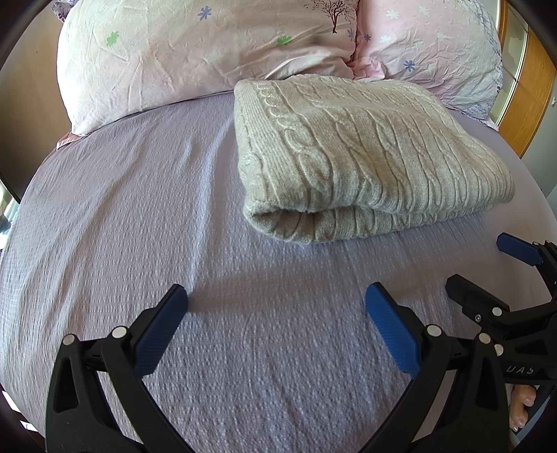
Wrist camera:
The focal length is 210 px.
Operator: How far back is the lilac bedsheet at 139,209 relative to pixel 399,137, as seen by the camera? Don't guess: give "absent" if it isn't shown.
Robot: 4.0 cm
Operator: Tell me how far into the scene pixel 275,333 sits, measured from the camera.
Robot: 10.4 cm
